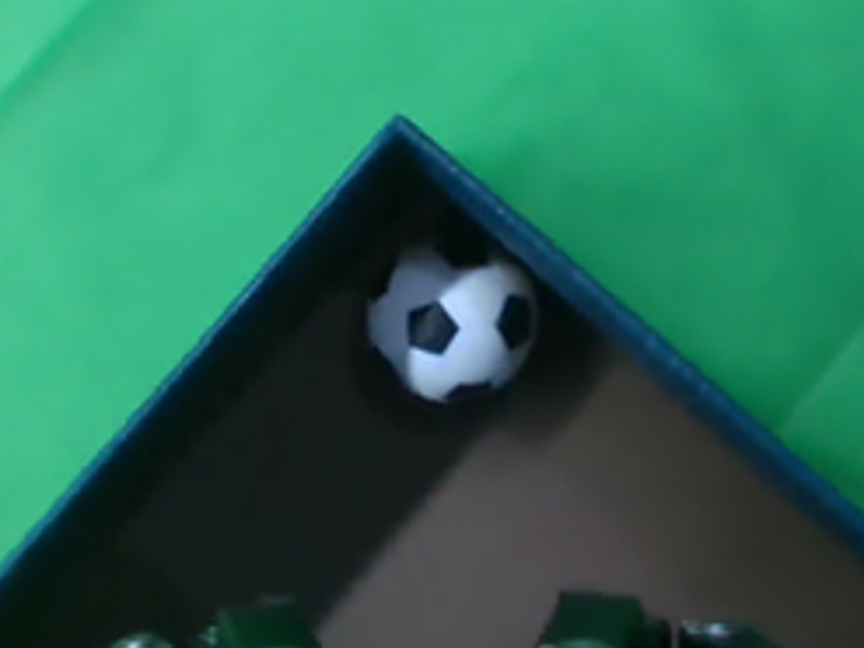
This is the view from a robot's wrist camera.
1. Looking at the tiny black-and-white soccer ball, how wide is it?
Approximately 3.3 cm
